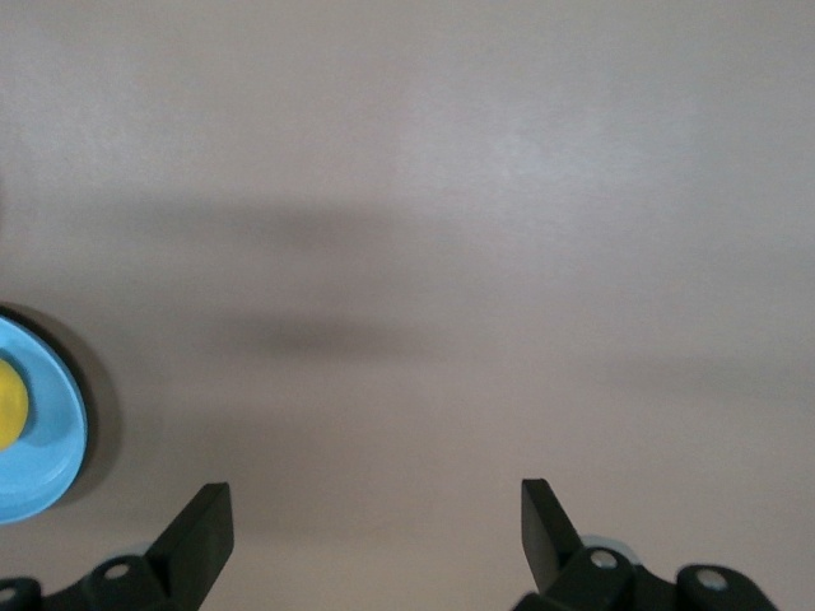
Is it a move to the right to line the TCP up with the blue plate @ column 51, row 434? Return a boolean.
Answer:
false
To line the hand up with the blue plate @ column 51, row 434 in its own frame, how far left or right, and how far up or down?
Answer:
left: 29.9 cm and down: 8.1 cm
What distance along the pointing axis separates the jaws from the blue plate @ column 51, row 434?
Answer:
about 25.5 cm
